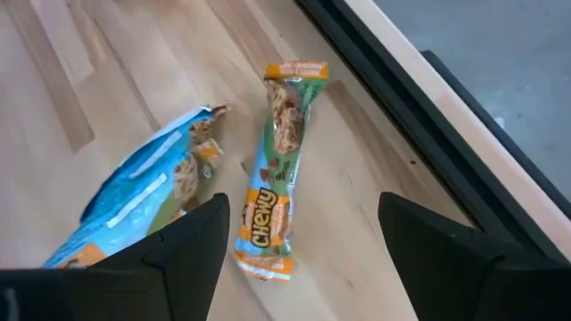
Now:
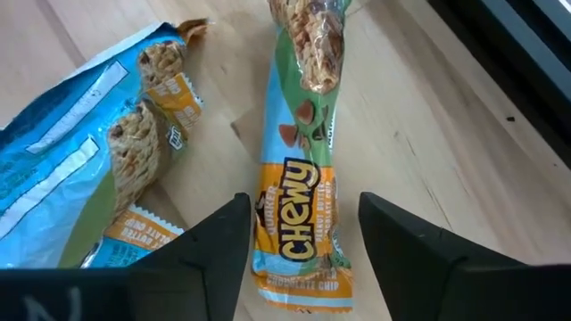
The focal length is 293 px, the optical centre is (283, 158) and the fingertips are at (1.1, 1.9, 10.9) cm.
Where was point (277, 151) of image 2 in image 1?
[256, 183]
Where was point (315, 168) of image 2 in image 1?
[275, 195]
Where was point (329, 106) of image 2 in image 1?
[291, 160]
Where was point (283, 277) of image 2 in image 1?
[252, 256]
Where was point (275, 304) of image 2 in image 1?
[246, 272]
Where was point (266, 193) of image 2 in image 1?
[248, 206]
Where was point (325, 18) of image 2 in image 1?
[292, 112]
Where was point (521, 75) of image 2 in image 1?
[413, 137]
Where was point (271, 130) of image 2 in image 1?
[255, 171]
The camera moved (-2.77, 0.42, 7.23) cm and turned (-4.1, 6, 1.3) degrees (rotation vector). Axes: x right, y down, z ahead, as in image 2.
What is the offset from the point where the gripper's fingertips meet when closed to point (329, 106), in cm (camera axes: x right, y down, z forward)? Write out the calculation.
Match in image 1: (291, 160)
Lens distortion: small
Without the rotation = (291, 160) rotated by (4.1, -6, -1.3) degrees = (260, 139)
Parallax in x = 260 - 329 = -69 px
Pixels from centre = 260 - 283 = -23 px
Depth = (focal length × move right - pixels from centre × move ahead) / parallax = (293 × (-2.77) - (-23) × 7.23) / (-69) = (-811.61 - (-166.29)) / (-69) = -645.32 / (-69) = 9.4 cm
Right of the camera = (x - centre x) × depth / focal length = (329 - 283) × 9.4 / 293 = 1.5 cm
Down from the camera = (y - centre y) × depth / focal length = (106 - 158) × 9.4 / 293 = -1.7 cm
From the fingertips = (right, down, depth) - fingertips = (1.5, -1.7, 9.4) - (1.1, 1.9, 10.9) = (0.4, -3.6, -1.5) cm
Would closing now pinch that exact spot? no
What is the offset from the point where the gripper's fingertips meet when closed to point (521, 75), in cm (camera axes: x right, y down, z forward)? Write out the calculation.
Match in image 1: (413, 137)
Lens distortion: small
Without the rotation = (413, 137) rotated by (4.1, -6, -1.3) degrees = (378, 114)
Parallax in x = 378 - 521 = -143 px
Pixels from centre = 378 - 283 = 95 px
Depth = (focal length × move right - pixels from centre × move ahead) / parallax = (293 × (-2.77) - 95 × 7.23) / (-143) = (-811.61 - 686.85) / (-143) = -1498.46 / (-143) = 10.5 cm
Right of the camera ≈ 8.7 cm
Down from the camera ≈ -3.0 cm
From the fingertips = (right, down, depth) - fingertips = (8.7, -3.0, 10.5) - (1.1, 1.9, 10.9) = (7.6, -4.9, -0.4) cm
Would closing now pinch that exact spot? no
